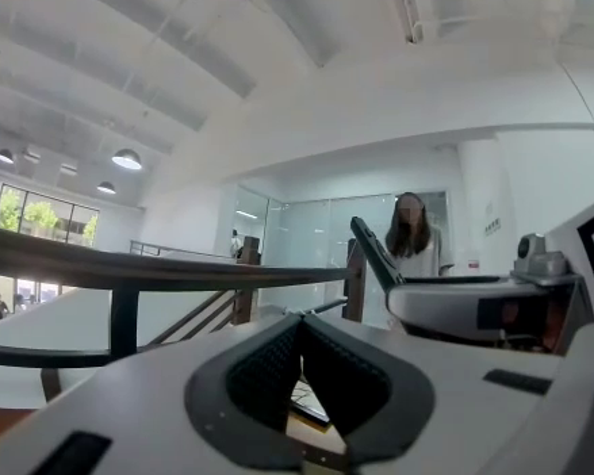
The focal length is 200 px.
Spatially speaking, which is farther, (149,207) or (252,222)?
(149,207)

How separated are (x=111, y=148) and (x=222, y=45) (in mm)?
3954

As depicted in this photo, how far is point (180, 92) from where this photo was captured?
2766 mm

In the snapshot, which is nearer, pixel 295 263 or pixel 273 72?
pixel 273 72

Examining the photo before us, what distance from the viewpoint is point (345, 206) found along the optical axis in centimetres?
381.9

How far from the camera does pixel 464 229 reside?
8.593 feet

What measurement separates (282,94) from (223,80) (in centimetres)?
98.9

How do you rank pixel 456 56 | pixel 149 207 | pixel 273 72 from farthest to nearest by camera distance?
pixel 149 207
pixel 273 72
pixel 456 56

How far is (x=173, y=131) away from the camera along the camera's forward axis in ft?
12.179

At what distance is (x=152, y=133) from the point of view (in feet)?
12.165

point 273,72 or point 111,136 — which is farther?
point 111,136

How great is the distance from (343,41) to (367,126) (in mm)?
1319

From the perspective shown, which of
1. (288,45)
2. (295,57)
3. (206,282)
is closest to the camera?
(206,282)

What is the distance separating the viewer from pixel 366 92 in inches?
68.28

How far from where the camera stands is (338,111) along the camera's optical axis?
188.7cm

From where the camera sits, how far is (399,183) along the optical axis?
3235mm

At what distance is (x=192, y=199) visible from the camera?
3.687 m

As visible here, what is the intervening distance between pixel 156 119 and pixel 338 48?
367.7 centimetres

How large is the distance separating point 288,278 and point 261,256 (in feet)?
11.576

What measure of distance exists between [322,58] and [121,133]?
4319 mm

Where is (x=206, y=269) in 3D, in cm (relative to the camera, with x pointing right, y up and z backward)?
(-23.6, -8.8, -50.8)

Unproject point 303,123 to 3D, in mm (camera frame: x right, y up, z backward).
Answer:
(80, 1303, -2128)

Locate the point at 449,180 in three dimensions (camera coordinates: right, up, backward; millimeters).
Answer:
(2504, 882, -2802)
